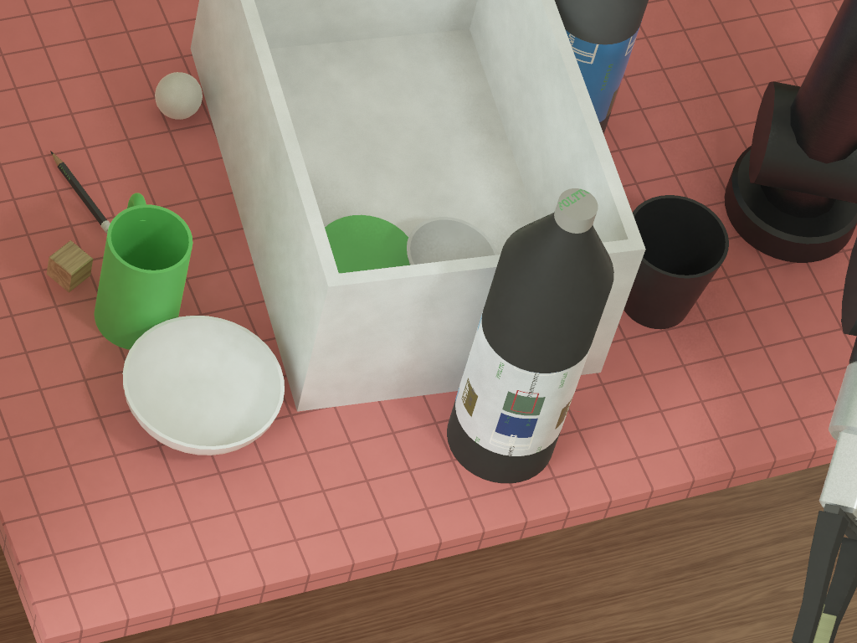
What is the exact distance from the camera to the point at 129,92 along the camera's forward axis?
3.100 m

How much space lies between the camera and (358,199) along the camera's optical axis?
3.071 metres

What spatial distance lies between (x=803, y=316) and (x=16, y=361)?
665 mm

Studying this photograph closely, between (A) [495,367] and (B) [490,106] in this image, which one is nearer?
(A) [495,367]

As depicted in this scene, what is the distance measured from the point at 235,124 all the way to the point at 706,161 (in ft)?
1.397

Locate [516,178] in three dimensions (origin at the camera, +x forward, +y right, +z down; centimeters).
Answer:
(311.3, 7.5, -12.1)

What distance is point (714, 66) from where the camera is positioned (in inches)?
127.17

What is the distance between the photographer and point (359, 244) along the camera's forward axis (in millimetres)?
3038

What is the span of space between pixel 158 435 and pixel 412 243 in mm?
296

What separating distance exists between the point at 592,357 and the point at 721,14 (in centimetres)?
43.0

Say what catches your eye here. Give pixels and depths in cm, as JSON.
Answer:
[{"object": "bottle", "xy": [531, 343], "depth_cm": 277.9}, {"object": "cube", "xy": [69, 266], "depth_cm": 295.1}]

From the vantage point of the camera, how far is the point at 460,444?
2.920 metres

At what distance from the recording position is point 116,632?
2.811 meters

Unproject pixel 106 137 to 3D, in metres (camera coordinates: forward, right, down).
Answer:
(3.067, -0.270, -0.154)

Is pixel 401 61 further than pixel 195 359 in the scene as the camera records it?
Yes

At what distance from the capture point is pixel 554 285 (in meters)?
2.735

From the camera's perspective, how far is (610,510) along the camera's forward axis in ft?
9.692

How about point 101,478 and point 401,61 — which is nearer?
point 101,478
